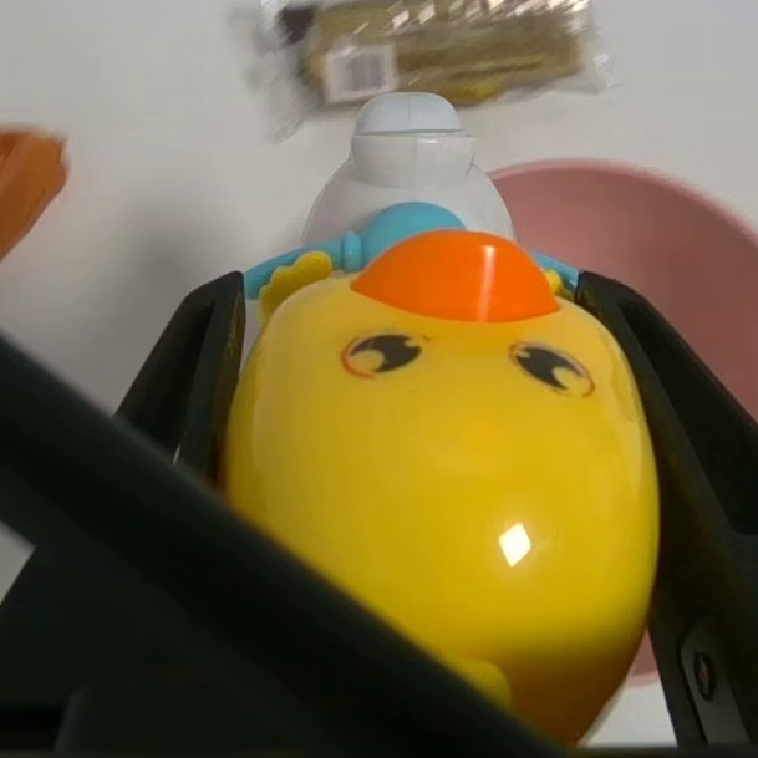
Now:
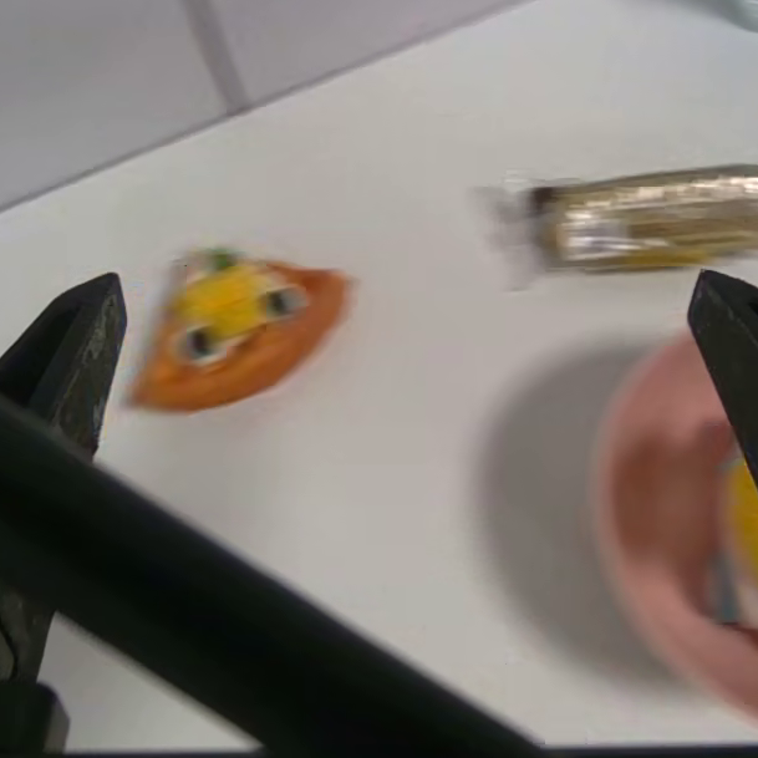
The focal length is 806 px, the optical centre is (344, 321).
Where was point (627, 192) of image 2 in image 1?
[403, 10]
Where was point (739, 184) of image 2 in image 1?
out of view
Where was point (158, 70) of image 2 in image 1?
out of view
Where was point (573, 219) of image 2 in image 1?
[339, 47]
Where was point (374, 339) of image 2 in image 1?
[103, 210]
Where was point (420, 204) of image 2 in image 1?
[159, 32]
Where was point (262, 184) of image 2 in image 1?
out of view
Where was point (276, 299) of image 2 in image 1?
out of view
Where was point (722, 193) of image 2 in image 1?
[515, 8]
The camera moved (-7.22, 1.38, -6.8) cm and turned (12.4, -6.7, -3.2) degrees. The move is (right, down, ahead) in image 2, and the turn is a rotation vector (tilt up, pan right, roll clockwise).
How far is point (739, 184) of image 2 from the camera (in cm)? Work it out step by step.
In image 1: out of view, so can't triangulate
Depth ≈ 37.0 cm
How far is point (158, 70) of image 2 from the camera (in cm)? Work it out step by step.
In image 1: out of view, so can't triangulate
Depth ≈ 42.7 cm
